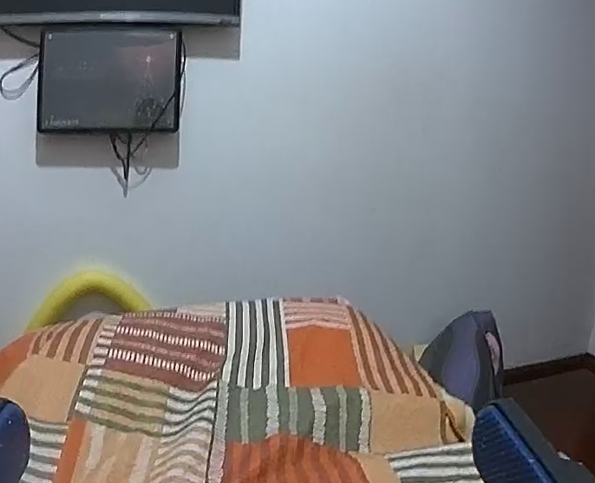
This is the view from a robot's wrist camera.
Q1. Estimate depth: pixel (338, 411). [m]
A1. Looks like 0.698 metres.

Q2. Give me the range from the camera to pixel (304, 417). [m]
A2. About 0.668 metres from the camera.

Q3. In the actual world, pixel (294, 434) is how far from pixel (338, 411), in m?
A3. Somewhere around 0.084 metres.

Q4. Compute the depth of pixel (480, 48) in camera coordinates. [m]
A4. It's 1.741 metres away.

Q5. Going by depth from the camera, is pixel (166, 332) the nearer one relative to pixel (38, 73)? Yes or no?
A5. yes

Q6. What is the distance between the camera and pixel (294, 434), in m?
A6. 0.639 metres, roughly.

